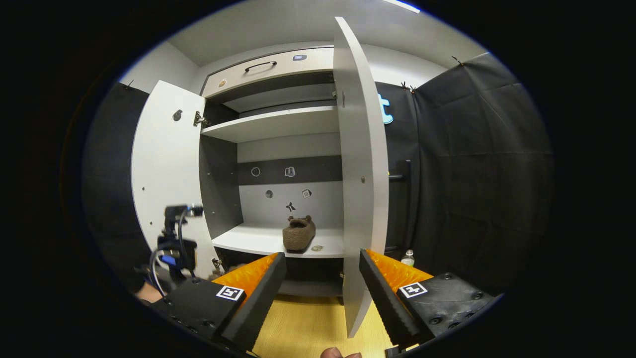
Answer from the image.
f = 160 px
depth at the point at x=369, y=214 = 15.3 centimetres.
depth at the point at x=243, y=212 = 71.4 centimetres.
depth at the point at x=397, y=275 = 8.5 centimetres.
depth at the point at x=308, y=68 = 35.7 centimetres.
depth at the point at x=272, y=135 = 63.4 centimetres.
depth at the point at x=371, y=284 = 9.4 centimetres.
